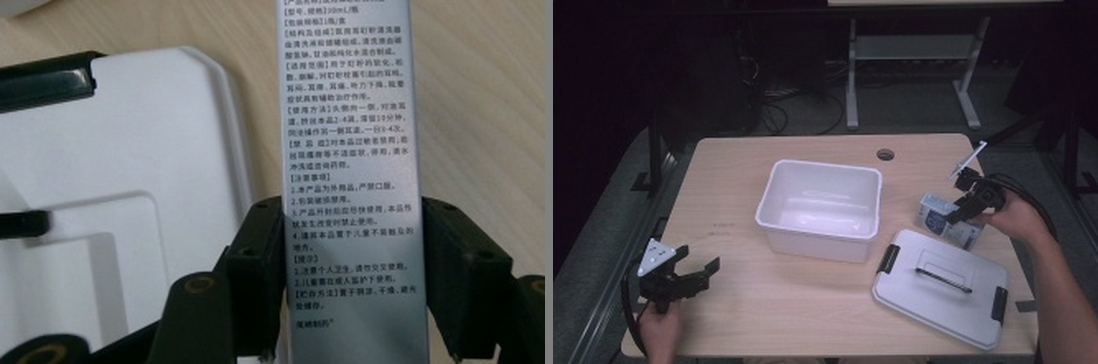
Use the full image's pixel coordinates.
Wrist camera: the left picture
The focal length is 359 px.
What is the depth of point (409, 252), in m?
0.074
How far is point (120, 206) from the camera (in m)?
0.154
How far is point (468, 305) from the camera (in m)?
0.066
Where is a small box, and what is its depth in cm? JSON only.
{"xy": [349, 198], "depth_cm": 7.5}
